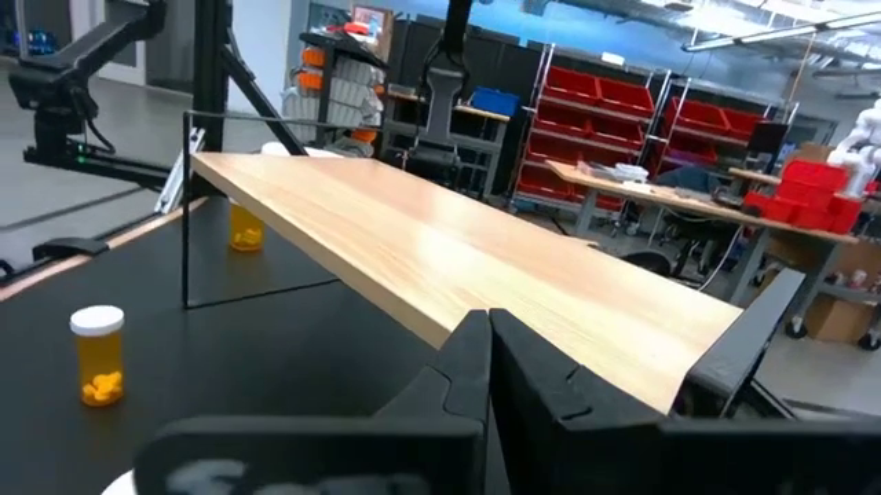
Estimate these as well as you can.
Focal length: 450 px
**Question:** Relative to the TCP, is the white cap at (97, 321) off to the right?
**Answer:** Nope

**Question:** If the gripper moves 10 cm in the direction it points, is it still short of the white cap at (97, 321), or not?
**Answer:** Yep

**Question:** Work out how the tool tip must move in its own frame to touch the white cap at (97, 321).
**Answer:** 22.5 cm to the left, 8.2 cm down and 14.5 cm forward

